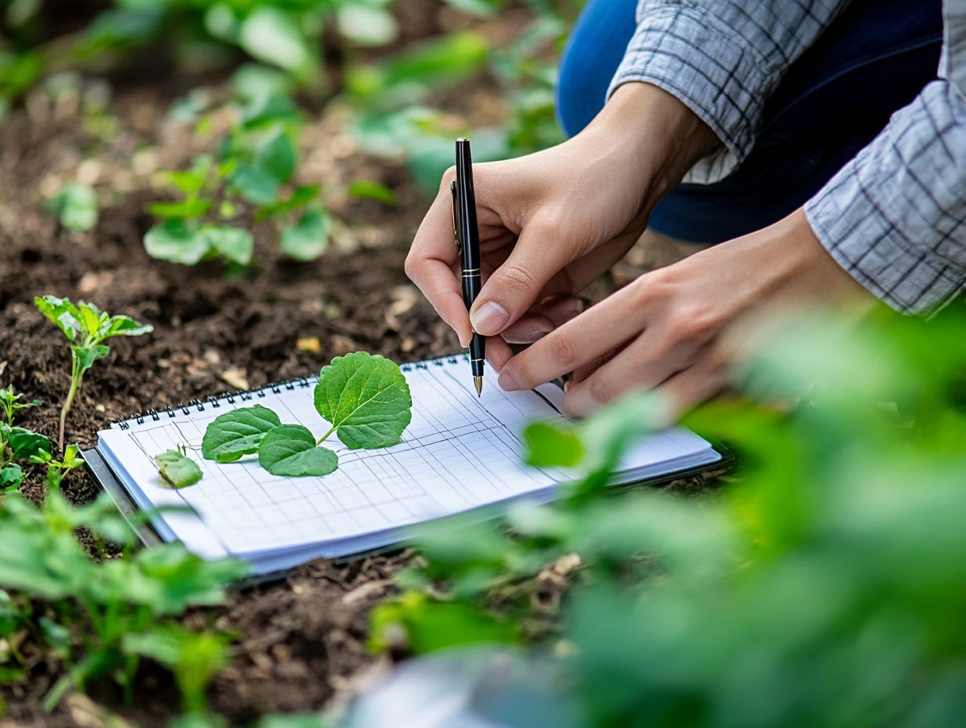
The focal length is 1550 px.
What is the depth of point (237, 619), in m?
0.659
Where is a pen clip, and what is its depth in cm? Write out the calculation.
Position in the image: (455, 216)
Edge pixels: (452, 181), (458, 249)
Apparent size = √((458 − 452)² + (249 − 181)²) = 68 px
Actual size ≈ 3.5 cm
Distance from the camera = focal length × actual size ÷ apparent size = 1550 × 3.5 ÷ 68 = 79.8 cm
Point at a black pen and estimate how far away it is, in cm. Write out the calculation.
Position in the image: (469, 249)
Edge pixels: (461, 138), (478, 395)
Apparent size = √((478 − 461)² + (395 − 138)²) = 258 px
Actual size ≈ 12.9 cm
Distance from the camera = focal length × actual size ÷ apparent size = 1550 × 12.9 ÷ 258 = 77.5 cm
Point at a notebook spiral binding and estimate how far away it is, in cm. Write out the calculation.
Position in the image: (259, 394)
Edge pixels: (111, 420), (467, 354)
Apparent size = √((467 − 111)² + (420 − 354)²) = 362 px
Actual size ≈ 18.5 cm
Distance from the camera = focal length × actual size ÷ apparent size = 1550 × 18.5 ÷ 362 = 79.2 cm
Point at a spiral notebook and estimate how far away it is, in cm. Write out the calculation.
Position in the image: (365, 481)
Edge pixels: (109, 490), (708, 442)
Apparent size = √((708 − 109)² + (490 − 442)²) = 601 px
Actual size ≈ 28.1 cm
Distance from the camera = focal length × actual size ÷ apparent size = 1550 × 28.1 ÷ 601 = 72.5 cm
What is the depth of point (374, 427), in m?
0.754
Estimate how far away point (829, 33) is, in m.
0.872
